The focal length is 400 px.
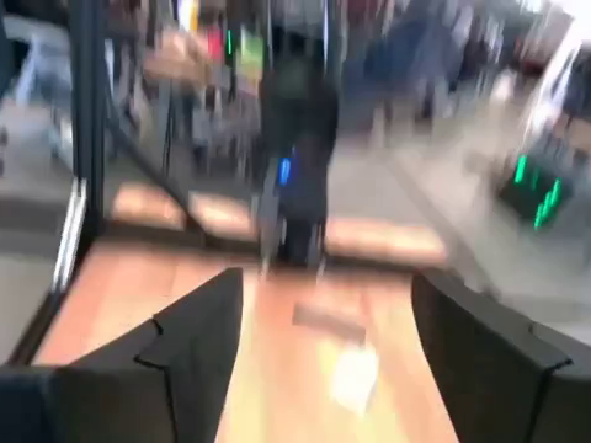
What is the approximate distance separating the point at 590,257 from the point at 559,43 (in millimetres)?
2099

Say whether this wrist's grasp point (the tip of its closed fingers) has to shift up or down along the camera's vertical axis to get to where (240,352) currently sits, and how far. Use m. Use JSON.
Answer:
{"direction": "down", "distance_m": 0.172}

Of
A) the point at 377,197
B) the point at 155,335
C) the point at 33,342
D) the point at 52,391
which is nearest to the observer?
the point at 52,391

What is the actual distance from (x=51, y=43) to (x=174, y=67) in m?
0.654

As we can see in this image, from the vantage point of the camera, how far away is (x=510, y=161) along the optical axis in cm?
398.1

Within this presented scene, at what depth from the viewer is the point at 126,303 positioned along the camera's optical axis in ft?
1.966

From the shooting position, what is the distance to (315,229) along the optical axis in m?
0.738

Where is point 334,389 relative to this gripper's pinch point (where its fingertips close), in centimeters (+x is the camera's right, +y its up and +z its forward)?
(4.4, -21.9, 45.5)

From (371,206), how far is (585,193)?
1.753m

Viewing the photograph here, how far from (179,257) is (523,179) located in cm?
356.7

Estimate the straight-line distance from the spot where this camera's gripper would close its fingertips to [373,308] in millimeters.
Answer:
656

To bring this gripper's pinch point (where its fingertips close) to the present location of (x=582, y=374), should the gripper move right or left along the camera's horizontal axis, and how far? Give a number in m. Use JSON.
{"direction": "right", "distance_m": 0.032}

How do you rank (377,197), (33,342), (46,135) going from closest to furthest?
1. (33,342)
2. (46,135)
3. (377,197)

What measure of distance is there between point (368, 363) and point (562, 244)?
11.271 ft

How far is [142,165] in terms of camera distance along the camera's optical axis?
24.86 inches

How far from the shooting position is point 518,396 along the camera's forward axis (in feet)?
0.214

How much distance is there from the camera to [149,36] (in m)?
1.874

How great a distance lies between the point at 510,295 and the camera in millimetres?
2450

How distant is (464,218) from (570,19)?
2.338 m

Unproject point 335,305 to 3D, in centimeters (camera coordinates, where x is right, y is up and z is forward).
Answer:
(7.1, -15.0, 71.6)

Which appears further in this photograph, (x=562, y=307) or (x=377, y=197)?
(x=377, y=197)

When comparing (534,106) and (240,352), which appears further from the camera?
(534,106)

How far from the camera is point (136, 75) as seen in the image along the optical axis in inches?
70.16

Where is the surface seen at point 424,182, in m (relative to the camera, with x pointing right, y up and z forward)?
(1.181, 0.357, 3.673)

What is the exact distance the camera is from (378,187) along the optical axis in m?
3.330

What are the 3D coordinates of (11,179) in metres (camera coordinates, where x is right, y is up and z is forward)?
(-1.532, 0.229, 2.136)

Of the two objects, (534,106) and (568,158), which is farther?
(534,106)
